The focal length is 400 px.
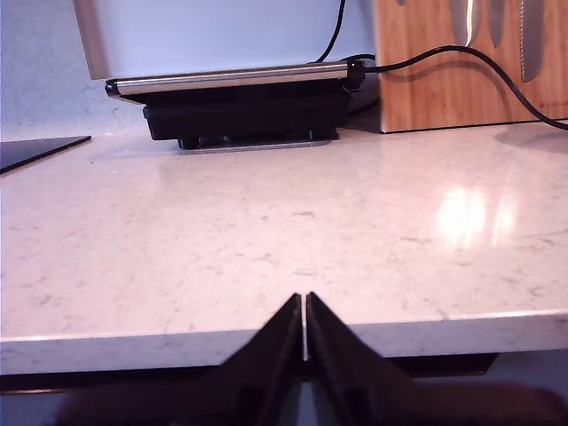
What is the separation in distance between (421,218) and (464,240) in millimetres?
38

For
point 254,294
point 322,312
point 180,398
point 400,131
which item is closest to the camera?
point 180,398

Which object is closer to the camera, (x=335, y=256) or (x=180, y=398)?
(x=180, y=398)

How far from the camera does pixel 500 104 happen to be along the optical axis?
0.51 meters

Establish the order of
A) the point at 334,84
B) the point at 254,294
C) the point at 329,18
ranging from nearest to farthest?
the point at 254,294 → the point at 334,84 → the point at 329,18

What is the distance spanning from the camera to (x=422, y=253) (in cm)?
22.3

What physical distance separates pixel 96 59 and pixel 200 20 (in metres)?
0.18

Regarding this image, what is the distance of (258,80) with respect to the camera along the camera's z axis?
16.98 inches

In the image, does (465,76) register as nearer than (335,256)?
No

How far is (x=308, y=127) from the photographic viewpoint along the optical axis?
0.49 m

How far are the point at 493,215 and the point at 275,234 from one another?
0.467ft

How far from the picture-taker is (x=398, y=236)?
24.4 centimetres

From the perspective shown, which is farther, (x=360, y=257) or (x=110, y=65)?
(x=110, y=65)

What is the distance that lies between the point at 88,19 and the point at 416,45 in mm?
492

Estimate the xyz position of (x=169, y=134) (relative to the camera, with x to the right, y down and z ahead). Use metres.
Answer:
(-0.150, -0.105, 0.486)

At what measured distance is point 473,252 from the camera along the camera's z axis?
0.733 feet

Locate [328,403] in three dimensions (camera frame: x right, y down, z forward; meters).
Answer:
(0.008, 0.041, 0.090)

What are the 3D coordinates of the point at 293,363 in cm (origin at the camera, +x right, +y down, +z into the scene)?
(0.0, 3.7, 10.4)

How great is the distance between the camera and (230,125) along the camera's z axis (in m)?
0.48

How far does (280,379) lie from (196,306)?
0.11m

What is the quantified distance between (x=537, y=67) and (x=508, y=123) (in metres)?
0.07

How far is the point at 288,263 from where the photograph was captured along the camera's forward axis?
22.1 cm

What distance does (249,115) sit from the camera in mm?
477
